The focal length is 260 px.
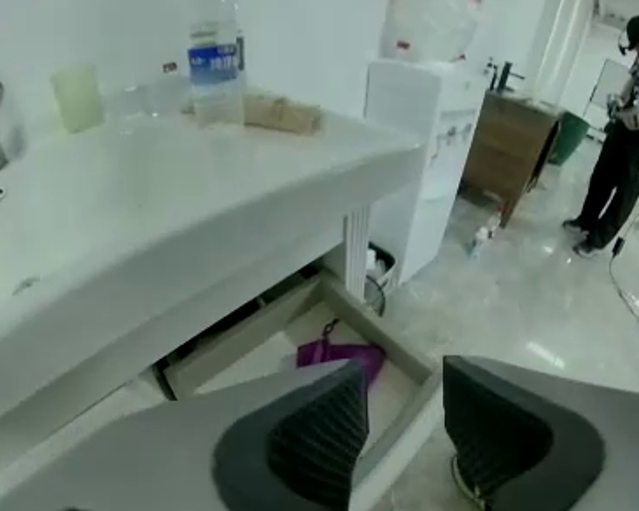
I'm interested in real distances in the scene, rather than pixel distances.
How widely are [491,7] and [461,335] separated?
1618mm

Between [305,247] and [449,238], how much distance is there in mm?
1233

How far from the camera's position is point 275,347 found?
15.57 inches

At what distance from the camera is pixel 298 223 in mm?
226

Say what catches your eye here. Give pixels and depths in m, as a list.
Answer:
- drawer [282,336]: 0.408 m

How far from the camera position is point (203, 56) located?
0.267m

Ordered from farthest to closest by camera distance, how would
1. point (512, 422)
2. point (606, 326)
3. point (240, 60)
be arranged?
point (606, 326), point (240, 60), point (512, 422)

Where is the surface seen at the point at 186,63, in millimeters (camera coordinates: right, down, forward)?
(-257, -323, 405)

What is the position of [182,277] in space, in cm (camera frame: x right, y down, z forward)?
(-9.7, 1.6, 19.0)

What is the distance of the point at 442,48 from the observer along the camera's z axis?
57.4 cm

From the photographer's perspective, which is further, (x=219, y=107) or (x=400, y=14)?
(x=400, y=14)

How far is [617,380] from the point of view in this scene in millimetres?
604

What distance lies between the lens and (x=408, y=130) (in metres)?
0.708

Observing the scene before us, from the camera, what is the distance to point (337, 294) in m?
0.401

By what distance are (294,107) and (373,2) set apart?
1.974ft

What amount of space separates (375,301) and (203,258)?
2.787 ft

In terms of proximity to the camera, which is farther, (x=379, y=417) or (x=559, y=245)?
(x=559, y=245)

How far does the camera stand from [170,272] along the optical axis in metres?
0.183
